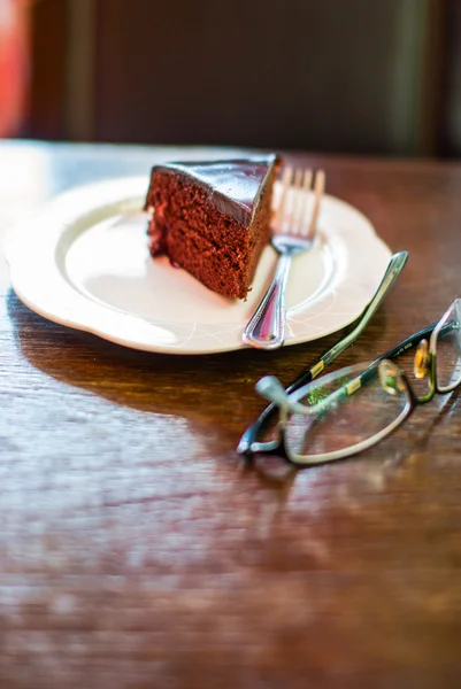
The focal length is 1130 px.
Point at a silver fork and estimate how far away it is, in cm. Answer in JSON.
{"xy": [286, 246], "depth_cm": 61.5}
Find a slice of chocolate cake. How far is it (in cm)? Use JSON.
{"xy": [213, 218], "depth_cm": 57.9}
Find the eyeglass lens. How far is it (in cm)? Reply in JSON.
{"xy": [345, 411], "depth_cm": 48.1}
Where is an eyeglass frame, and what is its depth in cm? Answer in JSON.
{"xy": [386, 356], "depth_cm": 52.0}
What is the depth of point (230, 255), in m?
0.57
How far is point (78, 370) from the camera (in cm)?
50.2
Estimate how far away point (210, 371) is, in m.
0.51
